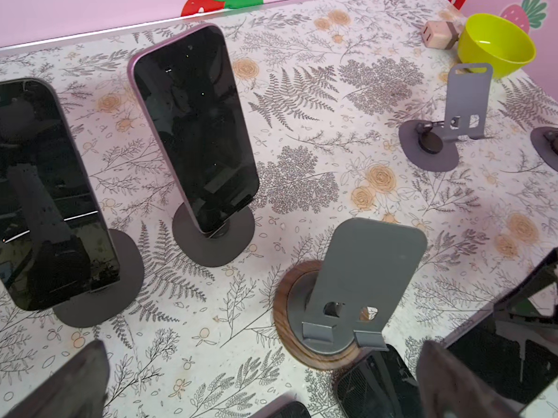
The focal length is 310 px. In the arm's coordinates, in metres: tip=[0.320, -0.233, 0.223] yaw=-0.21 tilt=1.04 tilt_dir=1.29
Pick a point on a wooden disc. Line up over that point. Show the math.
Wooden disc: pixel (313, 359)
Going straight down, the gripper lands at: (232, 382)
Offset right in the image: about 0.072 m
Offset up in the image: about 0.016 m
Image right, in the arm's axes = (cos(yaw), sin(yaw)) = (cos(-0.21), sin(-0.21)) = (0.978, -0.208)
Image up, in the arm's axes = (-sin(yaw), cos(yaw)) = (0.208, 0.978)
Move = offset right * image right + offset up * image up = 0.072 * (0.978, -0.208) + 0.016 * (0.208, 0.978) = (0.074, 0.001) m
Goal = tip + move = (0.320, -0.233) + (0.074, 0.001) = (0.394, -0.232) m
Distance to move = sqrt(0.074^2 + 0.001^2) = 0.074 m
Lined up before the move (within 0.02 m)? 0.074 >= 0.02, so no
